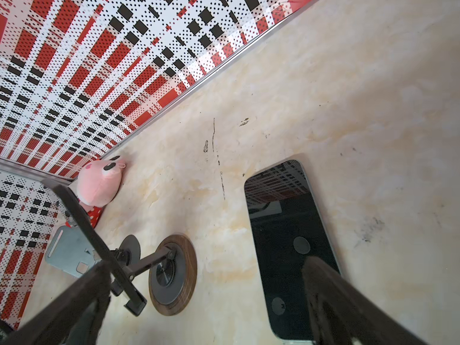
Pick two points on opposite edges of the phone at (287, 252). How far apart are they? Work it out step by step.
Real span ~ 6.8 cm
Edges: (257, 258), (330, 244)
Span in pixels = sqrt((330 - 257)**2 + (258 - 244)**2) = 74 px
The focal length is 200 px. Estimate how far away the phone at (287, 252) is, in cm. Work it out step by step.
Distance from the camera = focal length * real span / span in pixels = 200 * 6.8 / 74 = 18.4 cm
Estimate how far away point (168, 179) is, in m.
0.371
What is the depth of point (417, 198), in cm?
15.2
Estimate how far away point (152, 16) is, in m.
0.374
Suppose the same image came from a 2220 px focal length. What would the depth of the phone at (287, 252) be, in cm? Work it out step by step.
Distance from the camera = focal length * real span / span in pixels = 2220 * 6.8 / 74 = 204.0 cm
